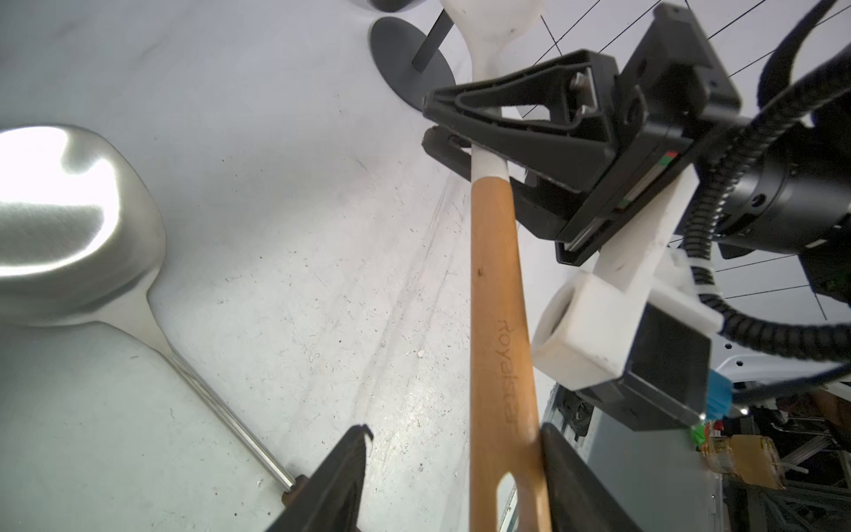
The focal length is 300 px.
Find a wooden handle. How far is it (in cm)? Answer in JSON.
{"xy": [503, 403], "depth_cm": 9.1}
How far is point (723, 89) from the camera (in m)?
0.098
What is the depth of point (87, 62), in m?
0.208
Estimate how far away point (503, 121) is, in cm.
12.9
